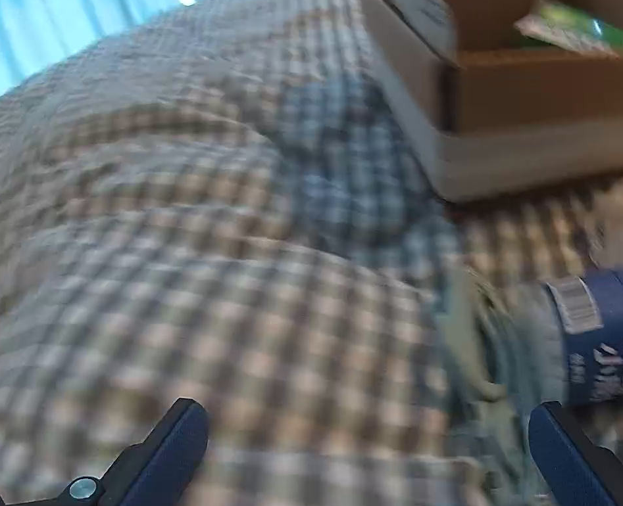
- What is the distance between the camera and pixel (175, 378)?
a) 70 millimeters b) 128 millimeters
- b) 128 millimeters
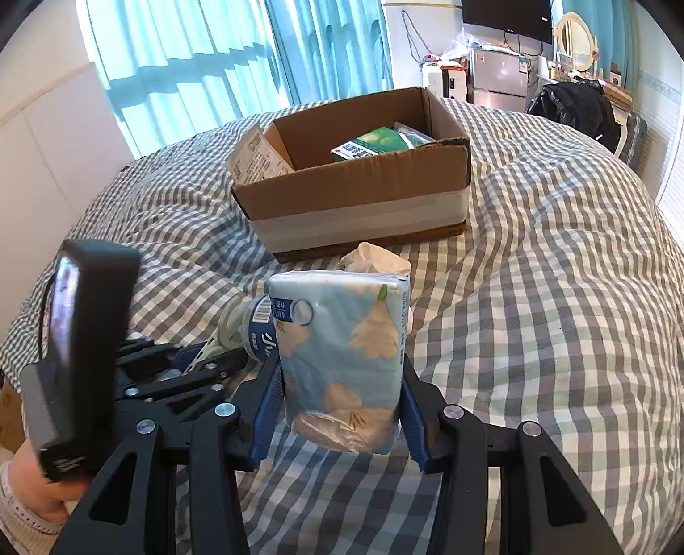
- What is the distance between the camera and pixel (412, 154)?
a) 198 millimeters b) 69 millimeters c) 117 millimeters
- a) 198 millimeters
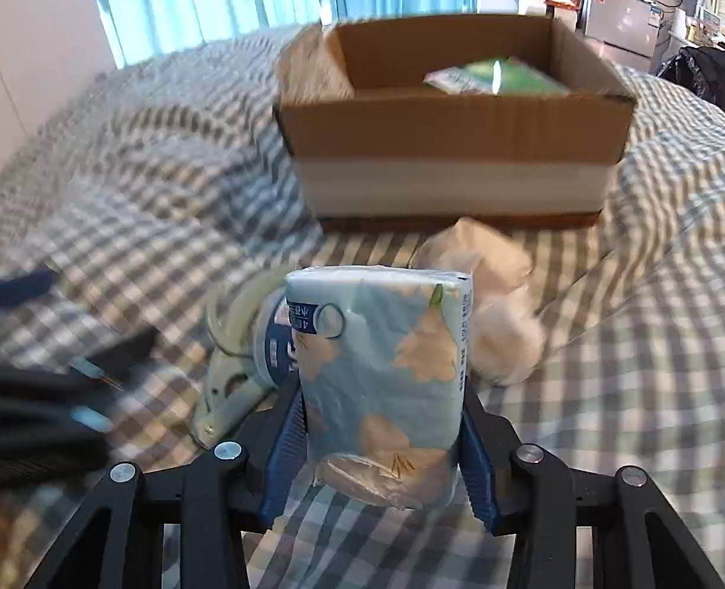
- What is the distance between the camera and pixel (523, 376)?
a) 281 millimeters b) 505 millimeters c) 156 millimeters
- c) 156 millimeters
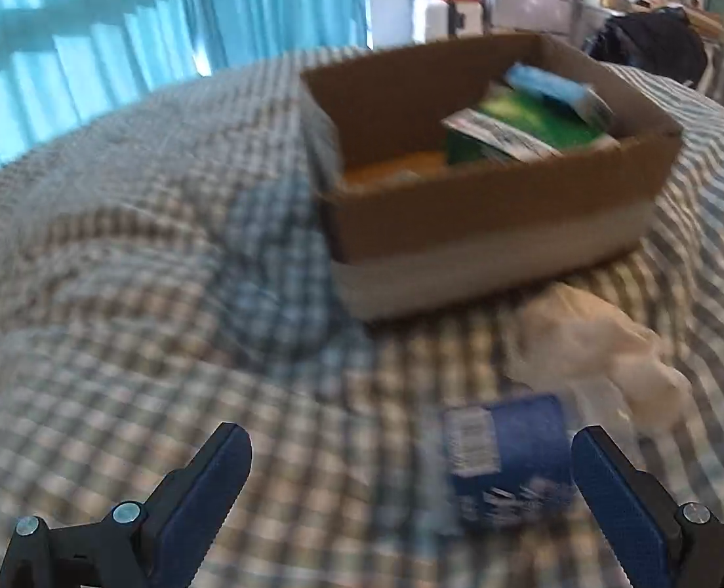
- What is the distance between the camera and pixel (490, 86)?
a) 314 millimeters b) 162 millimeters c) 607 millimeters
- a) 314 millimeters
